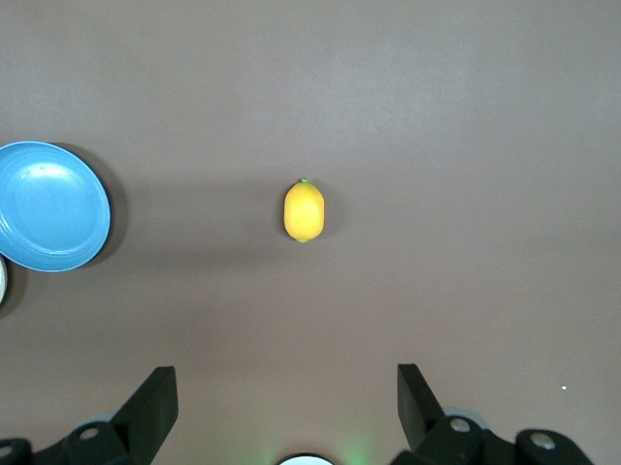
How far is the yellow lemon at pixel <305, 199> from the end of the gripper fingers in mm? 378 millimeters
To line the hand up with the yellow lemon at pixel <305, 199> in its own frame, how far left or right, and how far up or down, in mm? right: 3 millimeters, then up: 66 millimeters
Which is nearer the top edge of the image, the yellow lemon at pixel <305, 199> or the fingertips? the yellow lemon at pixel <305, 199>
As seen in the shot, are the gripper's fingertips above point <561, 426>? yes
